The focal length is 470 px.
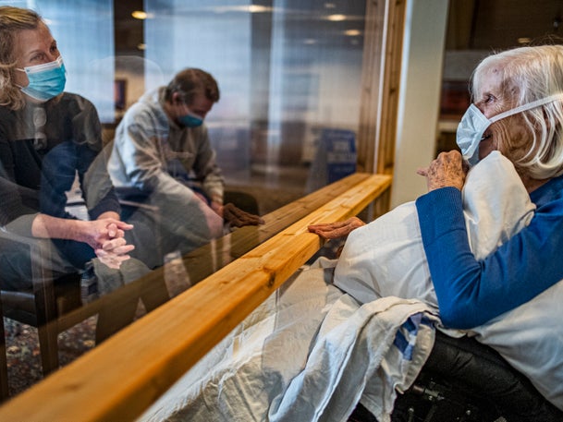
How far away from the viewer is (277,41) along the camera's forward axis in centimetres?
468

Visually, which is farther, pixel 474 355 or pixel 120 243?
pixel 120 243

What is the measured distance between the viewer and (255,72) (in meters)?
4.75

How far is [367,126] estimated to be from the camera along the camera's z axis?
9.32ft

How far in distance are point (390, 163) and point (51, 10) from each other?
1.95 metres

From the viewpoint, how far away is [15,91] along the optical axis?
1043mm

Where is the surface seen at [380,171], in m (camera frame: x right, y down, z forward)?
(0.57, -0.23, 2.69)

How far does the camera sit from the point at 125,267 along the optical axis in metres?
1.13

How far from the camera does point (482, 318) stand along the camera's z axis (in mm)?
860

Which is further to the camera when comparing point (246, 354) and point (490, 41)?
point (490, 41)

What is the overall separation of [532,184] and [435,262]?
32 centimetres

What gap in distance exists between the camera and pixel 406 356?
85 centimetres

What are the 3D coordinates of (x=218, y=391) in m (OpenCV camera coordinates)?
(-0.13, 0.37, 0.95)

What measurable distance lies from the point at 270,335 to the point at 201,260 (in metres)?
0.22

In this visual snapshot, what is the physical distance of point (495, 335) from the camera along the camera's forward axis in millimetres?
875

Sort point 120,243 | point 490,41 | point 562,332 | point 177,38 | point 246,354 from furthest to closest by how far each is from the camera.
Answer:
1. point 177,38
2. point 490,41
3. point 120,243
4. point 246,354
5. point 562,332

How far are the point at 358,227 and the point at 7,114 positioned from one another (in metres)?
0.89

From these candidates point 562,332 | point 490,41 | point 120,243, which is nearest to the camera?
point 562,332

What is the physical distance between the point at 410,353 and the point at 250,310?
307 millimetres

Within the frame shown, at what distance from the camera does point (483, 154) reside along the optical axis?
1.12 metres

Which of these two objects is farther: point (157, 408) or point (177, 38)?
point (177, 38)

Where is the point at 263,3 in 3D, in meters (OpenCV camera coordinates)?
(-0.18, -2.10, 4.72)

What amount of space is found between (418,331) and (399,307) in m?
0.06
